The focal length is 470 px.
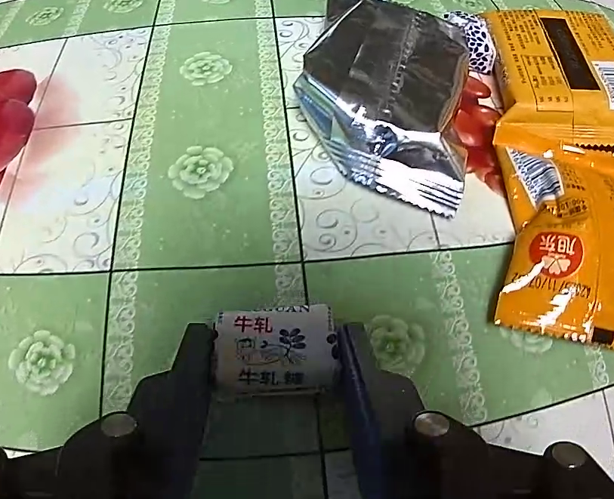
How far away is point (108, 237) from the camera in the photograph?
0.470ft

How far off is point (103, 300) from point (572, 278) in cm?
14.5

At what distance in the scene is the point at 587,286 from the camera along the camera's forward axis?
127 mm

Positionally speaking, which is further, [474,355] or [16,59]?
[16,59]

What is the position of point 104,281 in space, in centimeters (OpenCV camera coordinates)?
(-6.3, 1.1, 13.6)

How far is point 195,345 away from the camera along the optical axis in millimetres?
109

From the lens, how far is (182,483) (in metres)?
0.075

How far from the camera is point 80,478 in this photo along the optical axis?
63 mm

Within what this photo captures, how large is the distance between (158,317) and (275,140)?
0.079 m

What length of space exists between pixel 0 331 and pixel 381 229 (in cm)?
12.9

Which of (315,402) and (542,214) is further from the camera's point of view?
(542,214)

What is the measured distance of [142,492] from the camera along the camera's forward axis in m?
0.068

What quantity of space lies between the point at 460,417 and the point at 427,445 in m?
0.053

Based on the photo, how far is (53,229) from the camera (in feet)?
0.468

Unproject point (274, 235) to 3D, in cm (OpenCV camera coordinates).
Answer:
(-1.0, -0.5, 14.9)

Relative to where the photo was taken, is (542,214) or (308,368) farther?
(542,214)

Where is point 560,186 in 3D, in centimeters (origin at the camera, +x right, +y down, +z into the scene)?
(9.0, -2.1, 14.7)

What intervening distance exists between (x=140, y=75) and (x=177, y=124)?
3.9 cm

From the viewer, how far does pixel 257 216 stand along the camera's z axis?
5.99 inches

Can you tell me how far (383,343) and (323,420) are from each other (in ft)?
0.095

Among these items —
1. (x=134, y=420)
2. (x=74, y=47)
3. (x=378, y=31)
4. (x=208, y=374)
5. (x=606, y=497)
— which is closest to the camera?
(x=606, y=497)

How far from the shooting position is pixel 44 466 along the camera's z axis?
0.229 feet

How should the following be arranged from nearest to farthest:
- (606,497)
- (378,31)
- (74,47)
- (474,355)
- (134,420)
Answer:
(606,497), (134,420), (474,355), (378,31), (74,47)
